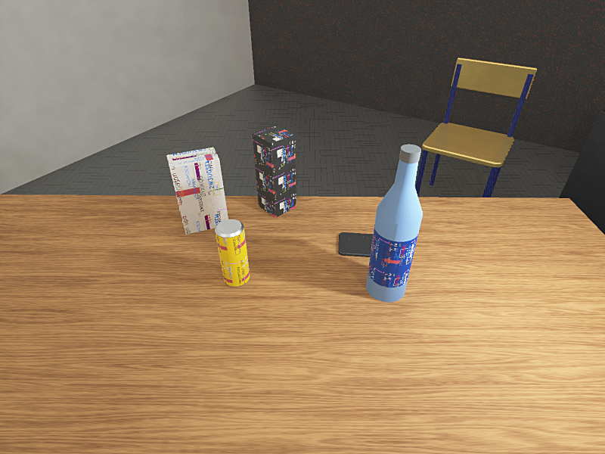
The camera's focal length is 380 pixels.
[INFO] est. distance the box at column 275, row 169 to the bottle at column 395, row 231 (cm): 35.2
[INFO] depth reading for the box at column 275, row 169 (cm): 87.4
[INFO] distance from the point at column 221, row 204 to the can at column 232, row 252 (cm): 21.4
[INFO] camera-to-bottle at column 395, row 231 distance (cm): 63.2
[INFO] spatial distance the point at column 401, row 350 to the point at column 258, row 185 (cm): 51.1
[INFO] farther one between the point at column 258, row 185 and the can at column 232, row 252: point at column 258, row 185
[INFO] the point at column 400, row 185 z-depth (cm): 60.5
